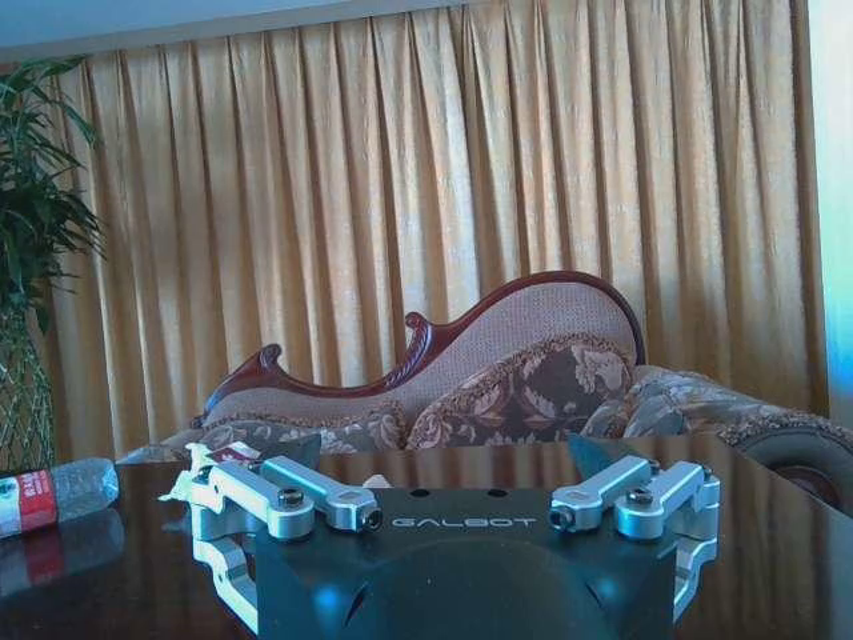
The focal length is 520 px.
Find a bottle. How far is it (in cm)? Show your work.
Pixel: (67, 492)
Edges: (49, 470), (62, 520)
Apparent span = sqrt((62 - 49)^2 + (520 - 470)^2) = 52 px
Physical span: about 5.7 cm
Distance = focal length * physical span / apparent span = 520 * 5.7 / 52 = 57.0 cm
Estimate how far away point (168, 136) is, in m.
2.524
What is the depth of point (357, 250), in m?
2.474
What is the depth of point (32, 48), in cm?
234.1
